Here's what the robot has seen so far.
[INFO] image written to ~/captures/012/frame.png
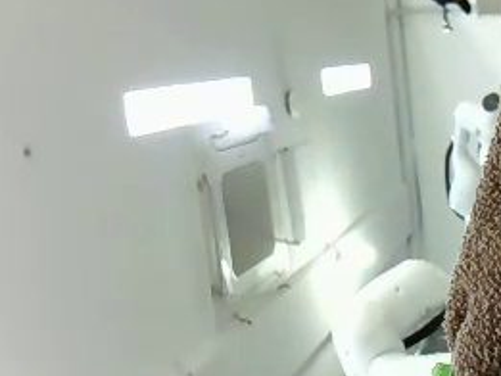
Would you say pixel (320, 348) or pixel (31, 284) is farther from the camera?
The more distant is pixel (320, 348).

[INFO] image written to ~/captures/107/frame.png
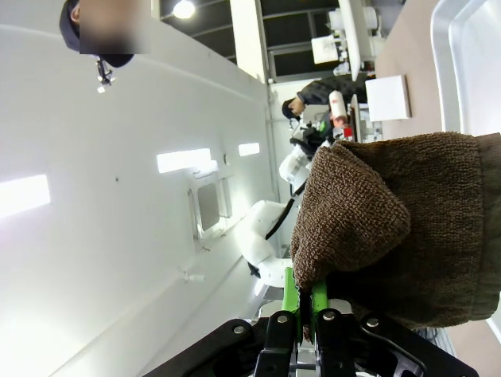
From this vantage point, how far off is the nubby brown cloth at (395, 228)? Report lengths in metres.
Approximately 0.11m.

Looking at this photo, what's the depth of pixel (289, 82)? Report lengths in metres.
Around 5.49m.

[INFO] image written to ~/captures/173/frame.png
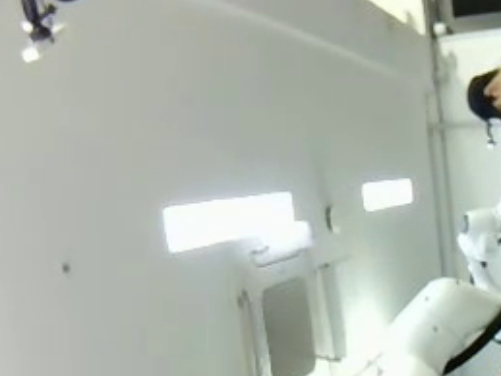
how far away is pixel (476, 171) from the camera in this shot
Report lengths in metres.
Around 5.33m.

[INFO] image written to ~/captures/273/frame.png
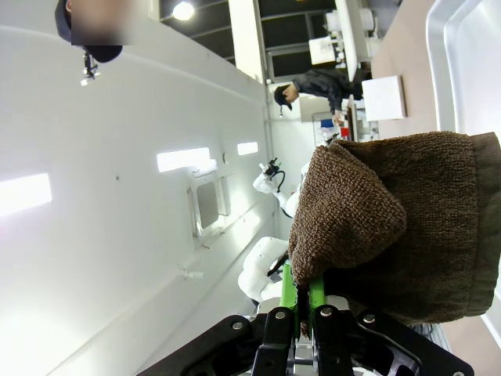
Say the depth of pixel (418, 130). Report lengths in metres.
Around 0.52m.

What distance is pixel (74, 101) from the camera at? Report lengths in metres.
Depth: 1.63m.

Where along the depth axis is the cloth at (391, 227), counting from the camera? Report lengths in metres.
0.10m.

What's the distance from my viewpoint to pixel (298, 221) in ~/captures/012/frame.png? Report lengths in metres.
Depth: 3.88m.

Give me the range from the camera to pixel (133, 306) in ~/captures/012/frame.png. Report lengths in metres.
Approximately 2.57m.

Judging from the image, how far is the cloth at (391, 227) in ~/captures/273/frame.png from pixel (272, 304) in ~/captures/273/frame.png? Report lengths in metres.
Estimated: 0.06m.

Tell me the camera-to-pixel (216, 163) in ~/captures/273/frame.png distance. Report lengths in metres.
Depth: 3.65m.

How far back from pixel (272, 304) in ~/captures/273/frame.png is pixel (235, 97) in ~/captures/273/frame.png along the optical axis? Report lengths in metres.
My estimate is 4.36m.

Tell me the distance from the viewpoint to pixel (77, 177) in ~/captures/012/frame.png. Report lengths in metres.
Estimated at 2.37m.

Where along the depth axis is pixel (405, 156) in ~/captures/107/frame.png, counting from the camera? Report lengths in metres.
Looks like 0.12m.

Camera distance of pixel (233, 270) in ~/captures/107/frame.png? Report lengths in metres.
Maybe 3.83m.

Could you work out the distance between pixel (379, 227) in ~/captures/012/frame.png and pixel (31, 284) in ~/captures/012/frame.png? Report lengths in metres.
3.36m

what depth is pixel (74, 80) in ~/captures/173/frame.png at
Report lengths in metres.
The camera is 2.34m from pixel (74, 80) in ~/captures/173/frame.png.

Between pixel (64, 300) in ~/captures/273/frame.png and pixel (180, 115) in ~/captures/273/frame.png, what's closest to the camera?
Pixel (64, 300) in ~/captures/273/frame.png, by the look of it.

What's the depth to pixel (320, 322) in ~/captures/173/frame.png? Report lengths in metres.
Roughly 3.60m from the viewpoint.

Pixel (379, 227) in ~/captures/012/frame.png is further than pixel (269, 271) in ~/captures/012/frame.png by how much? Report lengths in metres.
Pixel (379, 227) in ~/captures/012/frame.png is farther by 1.54m.

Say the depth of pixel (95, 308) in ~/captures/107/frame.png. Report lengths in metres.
Somewhere near 1.69m.

